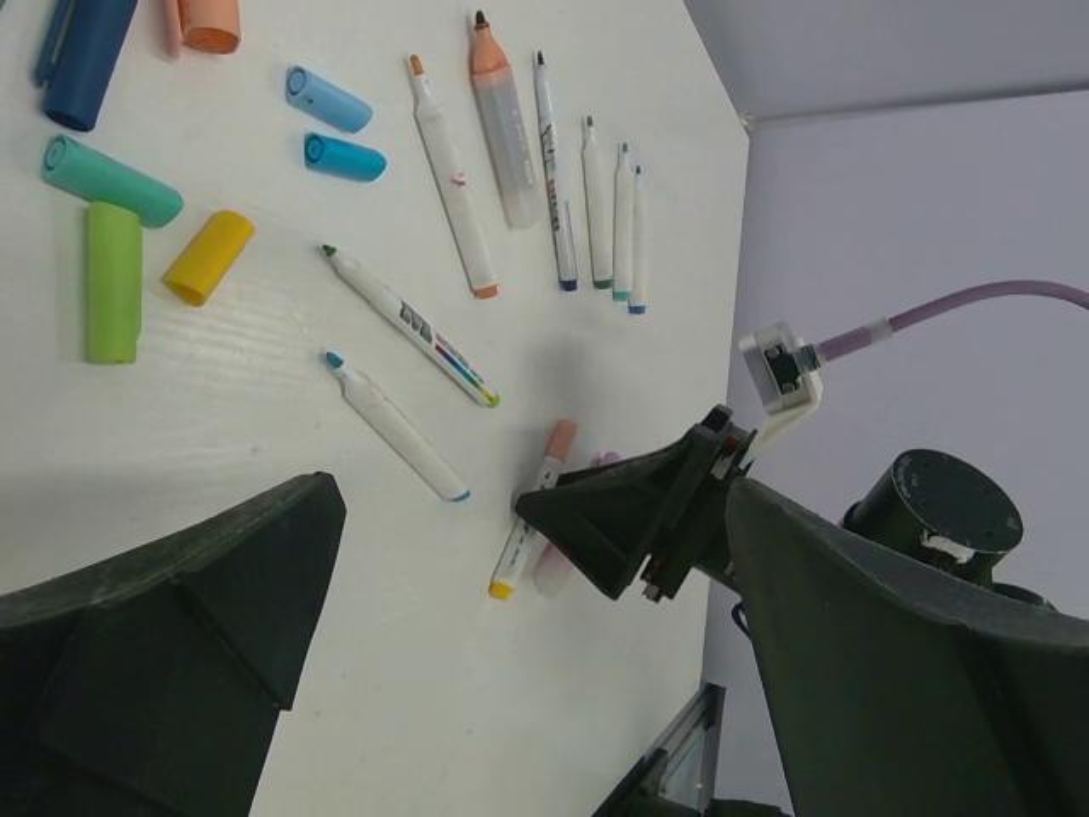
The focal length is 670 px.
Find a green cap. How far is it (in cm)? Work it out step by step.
Position in the image: (114, 237)
Opposite edges: (114, 206), (114, 363)
Size in the image = 363 - 206 = 157 px
True size ~ 4.2 cm
Depth = focal length * true size / size in the image = 670 * 4.2 / 157 = 17.9 cm
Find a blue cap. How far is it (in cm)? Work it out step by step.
Position in the image: (312, 94)
Opposite edges: (287, 81), (367, 123)
Size in the image = sqrt((367 - 287)**2 + (123 - 81)**2) = 90 px
True size ~ 3.1 cm
Depth = focal length * true size / size in the image = 670 * 3.1 / 90 = 23.1 cm
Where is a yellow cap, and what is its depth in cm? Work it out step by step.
Position in the image: (198, 271)
Opposite edges: (178, 296), (240, 214)
Size in the image = sqrt((240 - 178)**2 + (296 - 214)**2) = 103 px
True size ~ 3.2 cm
Depth = focal length * true size / size in the image = 670 * 3.2 / 103 = 20.8 cm
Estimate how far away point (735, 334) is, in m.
0.883
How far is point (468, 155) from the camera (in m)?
0.323
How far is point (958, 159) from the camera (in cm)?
76.9
